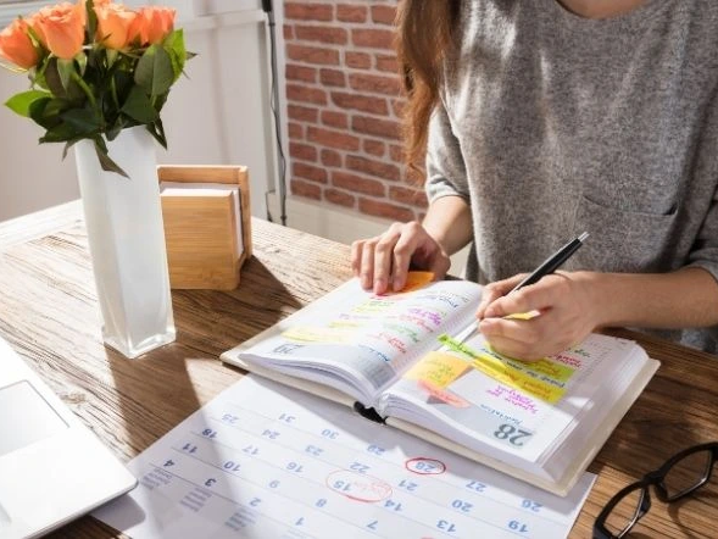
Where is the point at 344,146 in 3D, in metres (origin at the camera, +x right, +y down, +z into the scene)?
(-0.05, -0.43, 2.61)

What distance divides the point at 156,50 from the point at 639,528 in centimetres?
58

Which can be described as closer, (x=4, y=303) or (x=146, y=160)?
(x=146, y=160)

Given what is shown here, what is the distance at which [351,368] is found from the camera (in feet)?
2.29

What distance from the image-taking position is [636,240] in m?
1.00

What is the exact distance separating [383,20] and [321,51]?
284 millimetres

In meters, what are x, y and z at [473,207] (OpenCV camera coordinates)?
(0.18, -0.10, 1.18)

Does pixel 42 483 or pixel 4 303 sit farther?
pixel 4 303

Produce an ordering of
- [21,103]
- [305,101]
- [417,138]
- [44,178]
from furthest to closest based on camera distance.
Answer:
[305,101], [44,178], [417,138], [21,103]

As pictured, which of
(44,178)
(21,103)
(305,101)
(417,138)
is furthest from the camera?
(305,101)

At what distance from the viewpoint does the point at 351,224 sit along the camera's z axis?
269 centimetres

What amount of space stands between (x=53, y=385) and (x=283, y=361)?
24 centimetres

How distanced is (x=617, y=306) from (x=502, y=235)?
0.36 metres

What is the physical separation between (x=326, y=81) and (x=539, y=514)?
2.16 m

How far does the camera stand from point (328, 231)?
2.78 m

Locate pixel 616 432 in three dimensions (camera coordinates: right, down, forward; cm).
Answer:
(23, 14, 66)

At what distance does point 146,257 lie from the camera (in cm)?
79

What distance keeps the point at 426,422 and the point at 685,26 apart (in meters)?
0.60

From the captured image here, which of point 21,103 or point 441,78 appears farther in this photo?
point 441,78

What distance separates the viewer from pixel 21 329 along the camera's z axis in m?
0.86

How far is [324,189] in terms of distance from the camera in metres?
2.74

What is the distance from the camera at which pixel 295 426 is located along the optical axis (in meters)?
0.68

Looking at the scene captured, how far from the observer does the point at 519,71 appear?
42.2 inches
